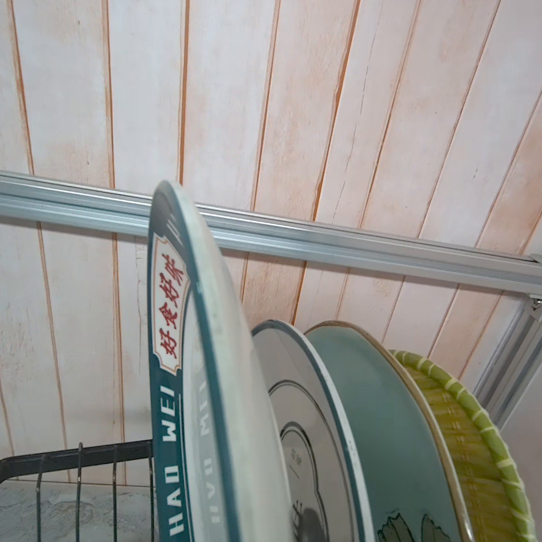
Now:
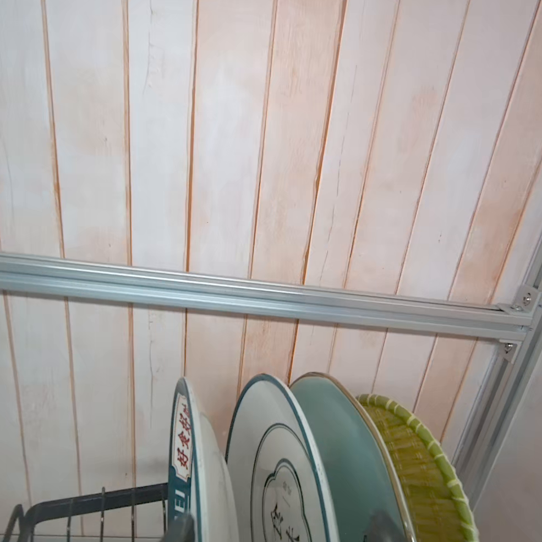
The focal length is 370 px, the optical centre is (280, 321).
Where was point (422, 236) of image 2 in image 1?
[455, 170]
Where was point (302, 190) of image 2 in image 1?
[319, 104]
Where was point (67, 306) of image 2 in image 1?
[40, 234]
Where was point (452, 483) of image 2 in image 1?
[503, 463]
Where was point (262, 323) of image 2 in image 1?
[265, 265]
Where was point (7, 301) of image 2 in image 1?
out of view
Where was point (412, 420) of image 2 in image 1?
[452, 384]
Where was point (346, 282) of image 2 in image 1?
[363, 221]
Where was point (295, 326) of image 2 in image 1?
[301, 270]
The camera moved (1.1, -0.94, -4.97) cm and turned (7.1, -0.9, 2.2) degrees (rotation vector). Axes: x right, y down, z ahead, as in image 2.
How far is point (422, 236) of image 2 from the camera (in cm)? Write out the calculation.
In image 1: (455, 170)
Lens distortion: small, but non-square pixels can throw off triangulation
Depth by eye ≈ 43.9 cm
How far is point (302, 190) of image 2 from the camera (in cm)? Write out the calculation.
In image 1: (319, 104)
Lens distortion: small, but non-square pixels can throw off triangulation
Depth by eye ≈ 41.5 cm
